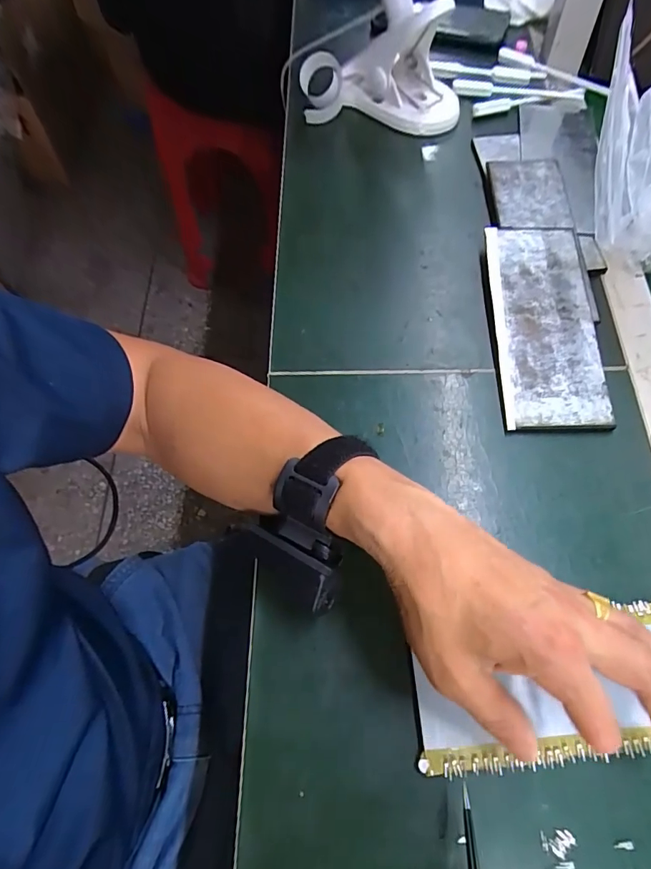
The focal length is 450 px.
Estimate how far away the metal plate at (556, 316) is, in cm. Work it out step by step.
Edge pixels: (535, 230), (560, 429)
Physical size ~ 17.1 cm
Size in pixels = sqrt((560 - 535)**2 + (429 - 230)**2) = 201 px
Depth = focal length * physical size / size in pixels = 450 * 17.1 / 201 = 38.3 cm
